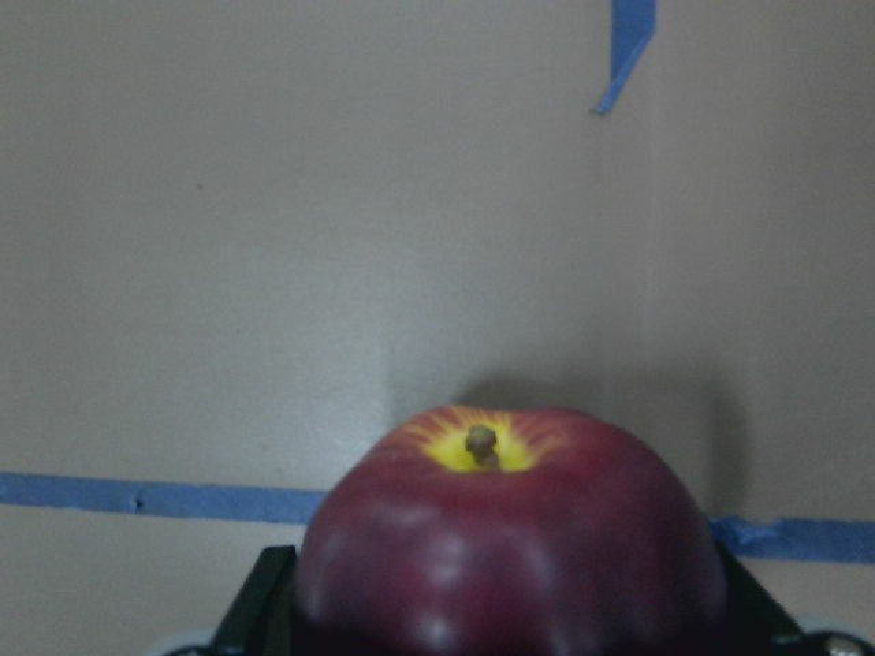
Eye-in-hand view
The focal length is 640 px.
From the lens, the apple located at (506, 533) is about 10.9 centimetres away.
